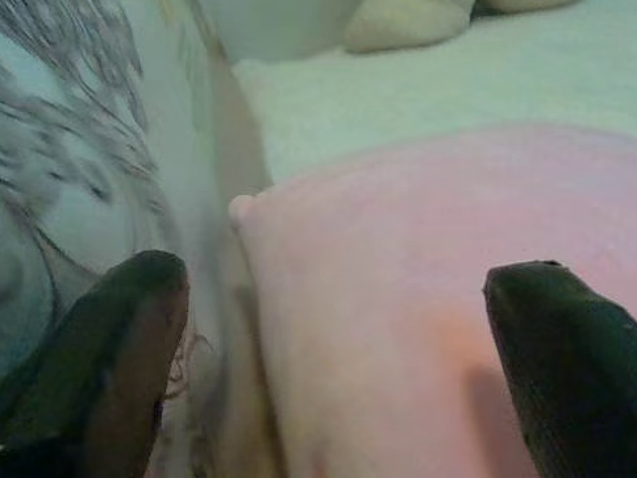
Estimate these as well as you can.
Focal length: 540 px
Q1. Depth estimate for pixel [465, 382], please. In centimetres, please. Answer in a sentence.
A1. The depth of pixel [465, 382] is 14.0 centimetres.

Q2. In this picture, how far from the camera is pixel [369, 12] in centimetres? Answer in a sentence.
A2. The distance from the camera to pixel [369, 12] is 91.7 centimetres.

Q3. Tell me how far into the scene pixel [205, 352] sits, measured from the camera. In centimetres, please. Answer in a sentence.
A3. In camera coordinates, pixel [205, 352] has a depth of 18.7 centimetres.

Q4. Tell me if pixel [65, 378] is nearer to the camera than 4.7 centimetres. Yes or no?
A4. no

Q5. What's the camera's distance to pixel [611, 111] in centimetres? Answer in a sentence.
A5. In camera coordinates, pixel [611, 111] has a depth of 57.6 centimetres.

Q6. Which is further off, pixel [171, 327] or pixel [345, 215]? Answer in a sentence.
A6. Depth comparison of pixel [171, 327] and pixel [345, 215]: the farther is pixel [345, 215].

